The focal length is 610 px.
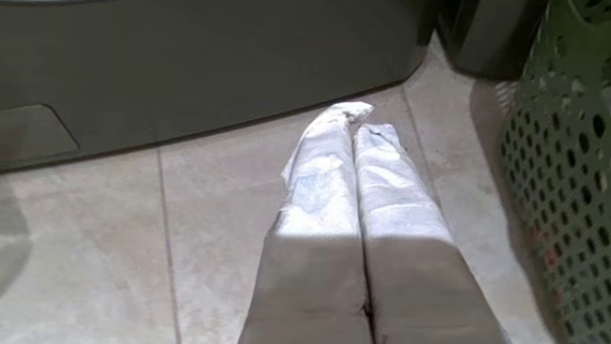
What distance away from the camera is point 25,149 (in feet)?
2.337

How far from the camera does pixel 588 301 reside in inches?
22.81

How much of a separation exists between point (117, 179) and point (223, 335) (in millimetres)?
241

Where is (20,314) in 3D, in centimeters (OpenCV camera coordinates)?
(-33.2, 16.5, 69.5)

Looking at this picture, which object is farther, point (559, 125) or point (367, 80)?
point (367, 80)

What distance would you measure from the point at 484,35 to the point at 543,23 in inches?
7.70

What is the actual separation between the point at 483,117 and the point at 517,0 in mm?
169

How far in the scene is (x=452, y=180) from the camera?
769 millimetres

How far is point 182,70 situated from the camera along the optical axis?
0.647 metres

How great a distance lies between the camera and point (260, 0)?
1.924ft

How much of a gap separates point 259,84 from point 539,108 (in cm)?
30.9

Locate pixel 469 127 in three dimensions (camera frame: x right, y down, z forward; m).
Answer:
(0.213, -0.059, 0.802)

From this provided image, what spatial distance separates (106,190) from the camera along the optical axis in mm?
760

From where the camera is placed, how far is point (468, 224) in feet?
2.437

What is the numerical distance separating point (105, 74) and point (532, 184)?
46.3 centimetres

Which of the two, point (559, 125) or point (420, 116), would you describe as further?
point (420, 116)

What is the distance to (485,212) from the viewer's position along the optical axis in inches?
29.50

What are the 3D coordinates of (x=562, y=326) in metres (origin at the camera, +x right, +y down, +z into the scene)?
(0.278, 0.167, 0.660)

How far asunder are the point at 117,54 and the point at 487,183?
1.527 feet

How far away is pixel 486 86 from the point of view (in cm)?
82.9
